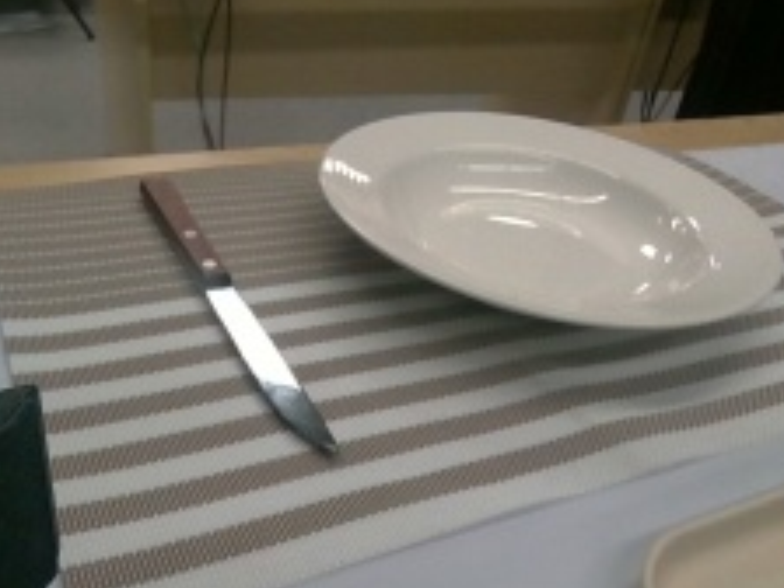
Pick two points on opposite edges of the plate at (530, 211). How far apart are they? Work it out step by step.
Physical span ≈ 20.6 cm
Opposite edges: (319, 169), (777, 271)
Span in the image = √((777 - 319)² + (271 - 169)²) = 469 px
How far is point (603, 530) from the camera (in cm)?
24.2
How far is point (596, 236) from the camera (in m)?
0.389
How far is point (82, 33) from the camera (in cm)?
275.8
